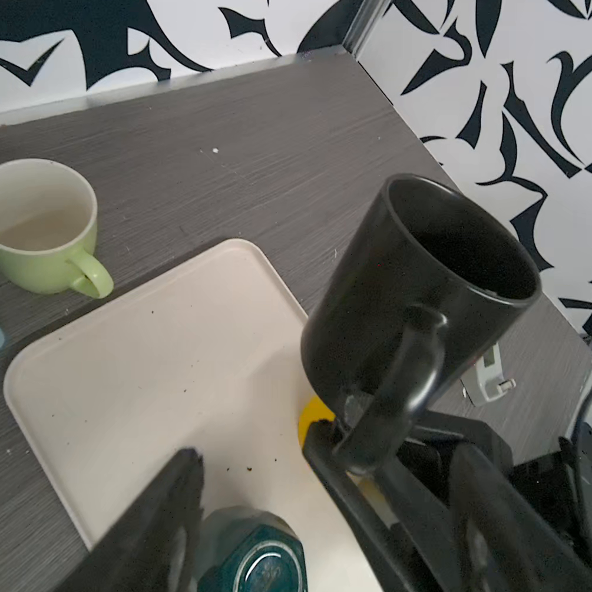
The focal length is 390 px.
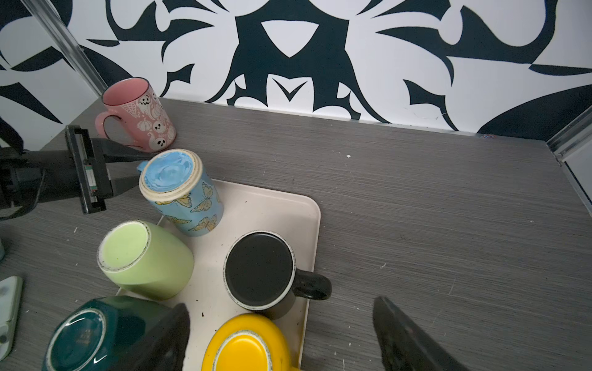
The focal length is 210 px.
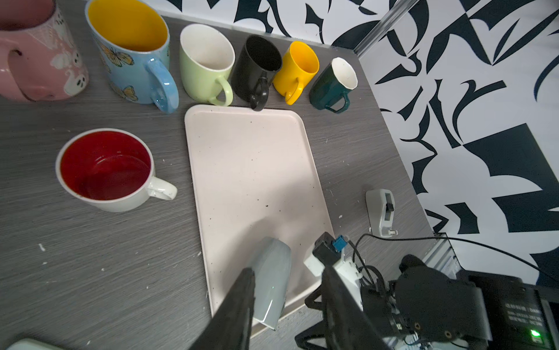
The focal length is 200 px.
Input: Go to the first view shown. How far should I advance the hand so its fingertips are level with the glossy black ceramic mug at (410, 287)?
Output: 0.07 m
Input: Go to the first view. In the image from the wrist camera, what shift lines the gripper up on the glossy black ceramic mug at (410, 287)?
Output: 0.04 m right, then 0.01 m up
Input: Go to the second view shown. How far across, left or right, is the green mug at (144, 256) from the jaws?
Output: 0.15 m left
